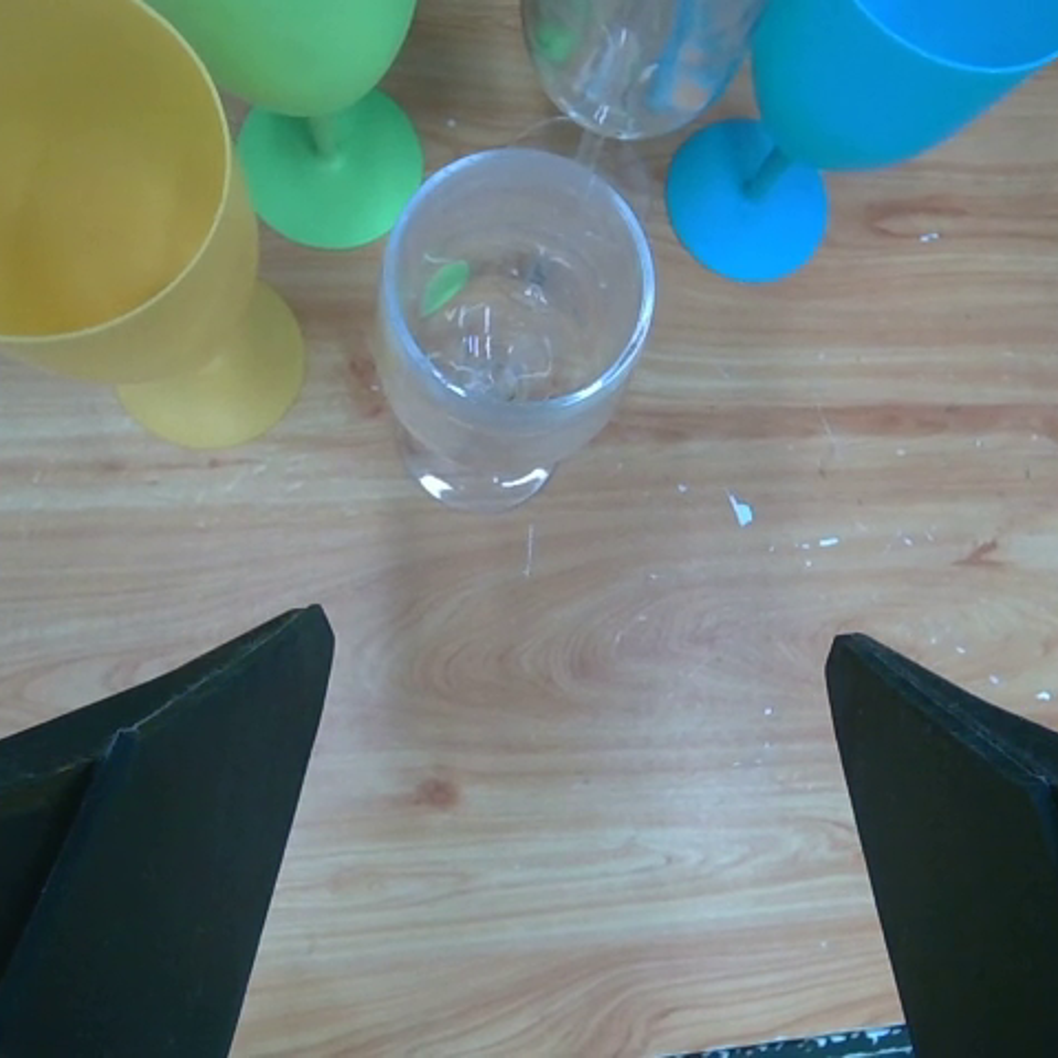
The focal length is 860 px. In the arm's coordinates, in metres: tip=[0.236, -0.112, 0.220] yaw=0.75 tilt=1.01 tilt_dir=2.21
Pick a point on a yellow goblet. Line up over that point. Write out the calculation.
Yellow goblet: pixel (49, 199)
Where the gripper would land: (497, 643)
Gap right in the image: about -0.140 m
Gap up in the image: about 0.123 m
Image right, in the arm's axes = (cos(yaw), sin(yaw)) = (cos(0.75), sin(0.75)) = (0.732, 0.682)
Image up, in the arm's axes = (-sin(yaw), cos(yaw)) = (-0.682, 0.732)
Move = gap right * image right + gap up * image up = -0.140 * (0.732, 0.682) + 0.123 * (-0.682, 0.732) = (-0.186, -0.005) m
New position = tip + move = (0.236, -0.112) + (-0.186, -0.005) = (0.050, -0.117) m
Distance to move = sqrt((-0.186)^2 + (-0.005)^2) = 0.186 m
Already lined up (within 0.02 m)? 0.186 >= 0.02, so no
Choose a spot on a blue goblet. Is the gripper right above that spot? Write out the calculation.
Blue goblet: pixel (898, 91)
Where the gripper would land: (497, 643)
Gap right in the image: about 0.095 m
Gap up in the image: about 0.152 m
Image right, in the arm's axes = (cos(yaw), sin(yaw)) = (cos(0.75), sin(0.75)) = (0.732, 0.682)
Image up, in the arm's axes = (-sin(yaw), cos(yaw)) = (-0.682, 0.732)
Move = gap right * image right + gap up * image up = 0.095 * (0.732, 0.682) + 0.152 * (-0.682, 0.732) = (-0.034, 0.176) m
New position = tip + move = (0.236, -0.112) + (-0.034, 0.176) = (0.202, 0.064) m
Distance to move = sqrt((-0.034)^2 + 0.176^2) = 0.179 m
Lined up (within 0.02 m)? 0.179 >= 0.02, so no
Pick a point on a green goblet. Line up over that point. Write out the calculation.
Green goblet: pixel (314, 113)
Where the gripper would land: (497, 643)
Gap right in the image: about -0.068 m
Gap up in the image: about 0.159 m
Image right, in the arm's axes = (cos(yaw), sin(yaw)) = (cos(0.75), sin(0.75)) = (0.732, 0.682)
Image up, in the arm's axes = (-sin(yaw), cos(yaw)) = (-0.682, 0.732)
Move = gap right * image right + gap up * image up = -0.068 * (0.732, 0.682) + 0.159 * (-0.682, 0.732) = (-0.158, 0.070) m
New position = tip + move = (0.236, -0.112) + (-0.158, 0.070) = (0.078, -0.042) m
Distance to move = sqrt((-0.158)^2 + 0.070^2) = 0.173 m
Already lined up (within 0.02 m)? 0.173 >= 0.02, so no
